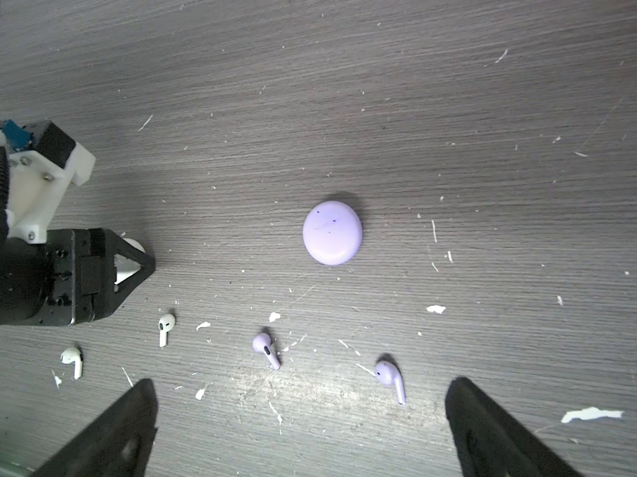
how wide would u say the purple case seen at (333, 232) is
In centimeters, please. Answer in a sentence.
A gripper closing on the purple case seen at (333, 232) needs an opening of about 4.9 cm.
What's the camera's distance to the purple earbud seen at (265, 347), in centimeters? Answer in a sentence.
The estimated depth of the purple earbud seen at (265, 347) from the camera is 25.5 cm.
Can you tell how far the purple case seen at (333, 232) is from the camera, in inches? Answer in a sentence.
Seen from the camera, the purple case seen at (333, 232) lies at a depth of 9.3 in.
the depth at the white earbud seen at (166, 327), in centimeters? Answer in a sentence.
In camera coordinates, the white earbud seen at (166, 327) has a depth of 28.9 cm.
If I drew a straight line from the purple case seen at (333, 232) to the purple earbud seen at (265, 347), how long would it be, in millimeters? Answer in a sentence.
As the crow flies, the purple case seen at (333, 232) to the purple earbud seen at (265, 347) is 110 mm.
